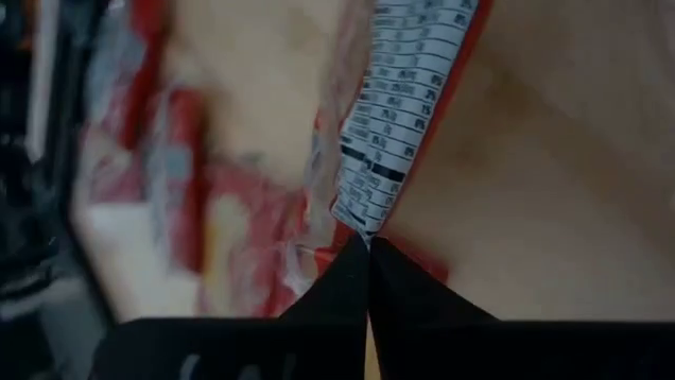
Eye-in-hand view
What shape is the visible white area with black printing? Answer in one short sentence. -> It is a long strip that narrows towards the gripper tips.
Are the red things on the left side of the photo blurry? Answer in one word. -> Yes
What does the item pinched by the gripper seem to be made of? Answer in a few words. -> Thin, flexible plastic film
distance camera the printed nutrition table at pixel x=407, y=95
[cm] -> 9.3cm.
